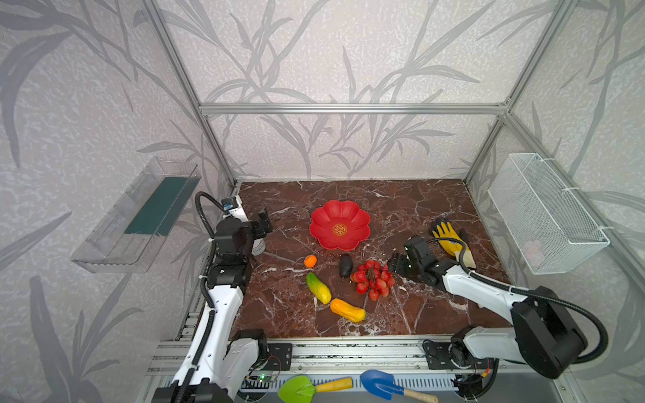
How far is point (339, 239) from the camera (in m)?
1.017
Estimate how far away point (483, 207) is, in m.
1.178
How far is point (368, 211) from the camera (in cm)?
112.6
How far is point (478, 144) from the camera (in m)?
1.129
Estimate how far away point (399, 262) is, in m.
0.811
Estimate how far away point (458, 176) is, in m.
1.275
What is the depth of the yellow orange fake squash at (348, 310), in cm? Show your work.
True span ≈ 12.4 cm
Edges: (330, 303), (365, 317)
Span in pixels = √((365 - 330)² + (317 - 303)²) = 38 px
Focal length ≈ 250 px
Distance = focal length × true span / span in pixels = 250 × 12.4 / 38 = 81.6 cm
